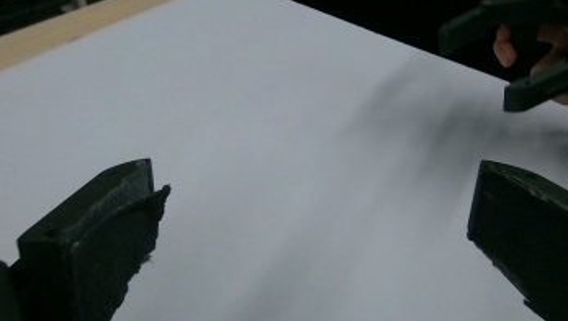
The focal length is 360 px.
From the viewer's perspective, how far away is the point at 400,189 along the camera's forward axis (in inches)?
11.83

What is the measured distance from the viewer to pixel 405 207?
0.29 metres

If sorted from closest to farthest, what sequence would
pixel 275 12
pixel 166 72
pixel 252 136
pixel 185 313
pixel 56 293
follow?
pixel 56 293, pixel 185 313, pixel 252 136, pixel 166 72, pixel 275 12

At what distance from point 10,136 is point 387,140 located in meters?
0.33

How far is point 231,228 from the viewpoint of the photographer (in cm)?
25.7

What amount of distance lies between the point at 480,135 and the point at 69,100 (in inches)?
15.86

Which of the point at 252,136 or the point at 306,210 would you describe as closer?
the point at 306,210

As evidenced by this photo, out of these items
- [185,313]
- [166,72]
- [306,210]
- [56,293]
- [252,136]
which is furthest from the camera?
[166,72]

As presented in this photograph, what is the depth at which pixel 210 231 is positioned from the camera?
25.3cm

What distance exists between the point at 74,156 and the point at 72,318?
0.26m

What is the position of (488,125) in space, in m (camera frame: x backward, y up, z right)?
(-0.373, 0.037, 0.216)

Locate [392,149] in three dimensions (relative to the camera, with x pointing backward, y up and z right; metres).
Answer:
(-0.332, 0.010, 0.101)

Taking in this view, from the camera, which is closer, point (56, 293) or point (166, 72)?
point (56, 293)

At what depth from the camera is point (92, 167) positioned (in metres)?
0.28

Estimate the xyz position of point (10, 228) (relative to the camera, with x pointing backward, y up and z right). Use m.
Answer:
(-0.237, -0.046, -0.185)

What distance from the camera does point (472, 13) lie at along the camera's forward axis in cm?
27.4

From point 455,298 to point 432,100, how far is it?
0.733 feet

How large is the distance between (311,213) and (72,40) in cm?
35.7

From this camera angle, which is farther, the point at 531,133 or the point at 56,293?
the point at 531,133

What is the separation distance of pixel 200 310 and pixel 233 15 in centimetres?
38.9

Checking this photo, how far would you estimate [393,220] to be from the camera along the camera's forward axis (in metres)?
0.28

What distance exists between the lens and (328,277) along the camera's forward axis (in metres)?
0.24

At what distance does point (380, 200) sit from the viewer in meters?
0.29
